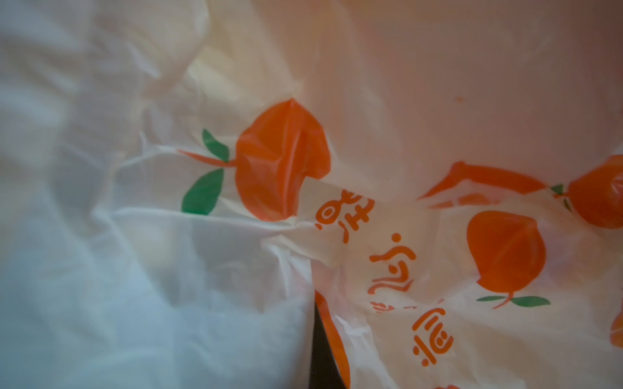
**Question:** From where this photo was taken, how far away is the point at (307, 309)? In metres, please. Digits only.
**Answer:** 0.089

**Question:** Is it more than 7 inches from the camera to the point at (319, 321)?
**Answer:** No

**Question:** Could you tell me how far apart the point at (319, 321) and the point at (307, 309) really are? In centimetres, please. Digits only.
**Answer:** 1.0

